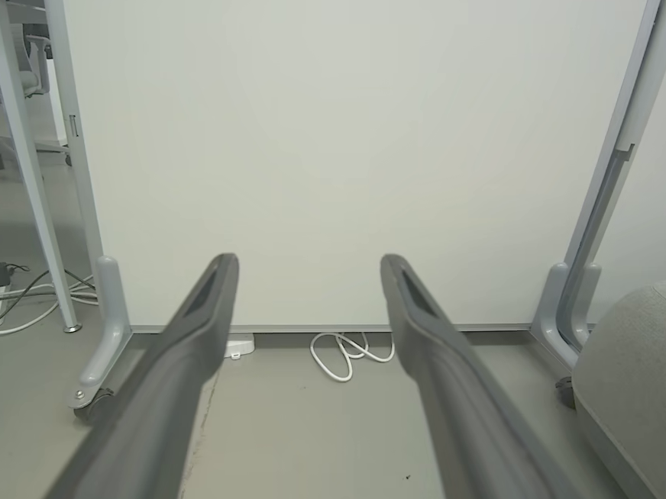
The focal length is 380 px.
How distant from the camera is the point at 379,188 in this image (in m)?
0.709

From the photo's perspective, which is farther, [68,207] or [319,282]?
[68,207]

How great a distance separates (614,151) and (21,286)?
150.7 cm

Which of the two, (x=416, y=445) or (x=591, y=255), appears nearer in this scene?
(x=416, y=445)

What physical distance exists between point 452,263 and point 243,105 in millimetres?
521

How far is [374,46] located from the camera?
0.603 metres

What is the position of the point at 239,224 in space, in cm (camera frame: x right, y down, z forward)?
(-18.0, -4.8, 71.2)

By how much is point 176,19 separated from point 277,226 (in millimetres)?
381

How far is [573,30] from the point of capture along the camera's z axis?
620 millimetres

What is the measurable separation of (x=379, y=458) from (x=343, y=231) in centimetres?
40.9

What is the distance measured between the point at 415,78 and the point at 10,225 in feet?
5.391

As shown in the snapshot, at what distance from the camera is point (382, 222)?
0.741 meters

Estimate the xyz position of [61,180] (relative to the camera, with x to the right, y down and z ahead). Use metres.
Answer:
(-1.448, -0.369, 1.903)

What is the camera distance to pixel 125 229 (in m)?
0.695

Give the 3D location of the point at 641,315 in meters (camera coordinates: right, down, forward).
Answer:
(0.450, 0.096, 0.545)

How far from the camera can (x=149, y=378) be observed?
0.065m

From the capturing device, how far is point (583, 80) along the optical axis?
0.659m

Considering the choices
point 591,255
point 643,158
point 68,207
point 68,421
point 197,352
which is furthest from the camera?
point 68,207

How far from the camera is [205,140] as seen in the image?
0.638m

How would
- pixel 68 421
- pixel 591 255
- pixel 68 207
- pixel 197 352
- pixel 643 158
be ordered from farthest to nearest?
pixel 68 207, pixel 591 255, pixel 643 158, pixel 68 421, pixel 197 352

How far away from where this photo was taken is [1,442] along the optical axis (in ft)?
1.989

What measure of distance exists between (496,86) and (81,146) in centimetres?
73.3

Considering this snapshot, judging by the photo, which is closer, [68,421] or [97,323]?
[68,421]
